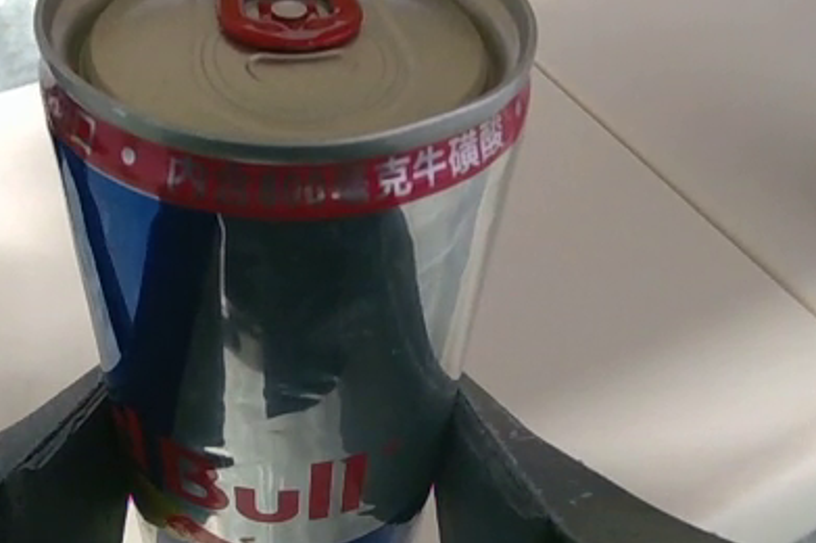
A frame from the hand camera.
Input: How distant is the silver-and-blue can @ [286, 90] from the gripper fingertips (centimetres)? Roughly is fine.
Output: 8 cm.
